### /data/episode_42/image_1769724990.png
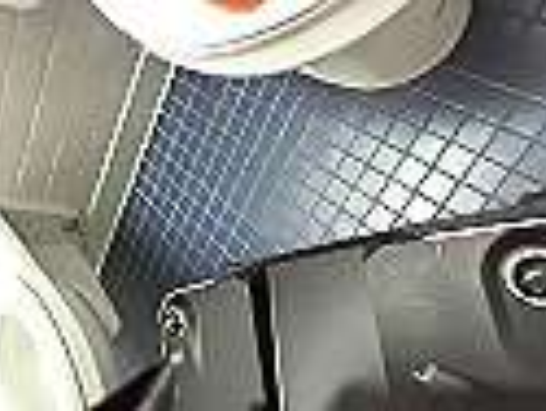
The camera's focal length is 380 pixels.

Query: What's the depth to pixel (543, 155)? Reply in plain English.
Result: The camera is 61.5 cm from pixel (543, 155).
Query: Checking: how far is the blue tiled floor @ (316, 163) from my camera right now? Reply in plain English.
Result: Estimated at 81.6 cm.
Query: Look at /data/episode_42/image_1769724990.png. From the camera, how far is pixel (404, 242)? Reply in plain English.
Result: About 47.9 cm.
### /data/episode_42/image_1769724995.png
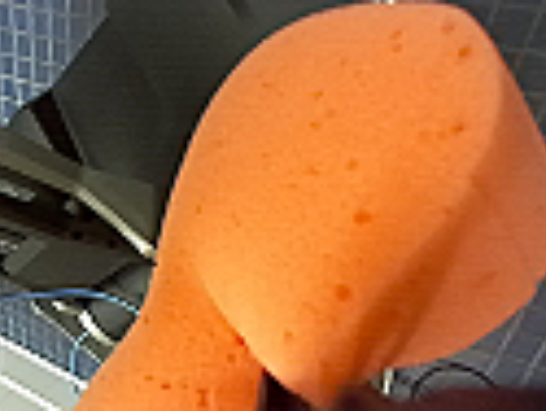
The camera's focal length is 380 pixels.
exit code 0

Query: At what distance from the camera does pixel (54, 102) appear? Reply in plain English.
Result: It's 54.1 cm away.
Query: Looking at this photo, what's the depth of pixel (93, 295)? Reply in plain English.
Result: Looks like 38.4 cm.
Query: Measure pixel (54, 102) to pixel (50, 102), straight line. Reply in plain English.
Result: Looks like 0.6 cm.
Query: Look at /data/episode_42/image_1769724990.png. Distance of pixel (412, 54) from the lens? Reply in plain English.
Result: It's about 61.7 cm away.
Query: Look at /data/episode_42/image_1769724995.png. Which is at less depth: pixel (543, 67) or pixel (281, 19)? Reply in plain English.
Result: Closer: pixel (281, 19)
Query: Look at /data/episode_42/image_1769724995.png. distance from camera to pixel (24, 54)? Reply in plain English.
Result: I'd estimate 82.3 cm.
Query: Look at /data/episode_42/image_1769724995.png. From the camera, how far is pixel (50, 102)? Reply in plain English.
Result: It's about 53.7 cm away.
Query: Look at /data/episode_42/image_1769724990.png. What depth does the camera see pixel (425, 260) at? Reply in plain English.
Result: I'd say 45.8 cm.
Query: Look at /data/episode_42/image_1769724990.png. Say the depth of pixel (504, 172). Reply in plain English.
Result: Its depth is about 64.2 cm.
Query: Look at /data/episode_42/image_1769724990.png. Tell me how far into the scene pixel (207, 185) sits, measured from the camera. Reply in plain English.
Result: 98.7 cm.
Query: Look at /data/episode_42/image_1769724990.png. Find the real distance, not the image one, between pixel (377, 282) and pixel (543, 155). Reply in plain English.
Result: approx 34.5 cm
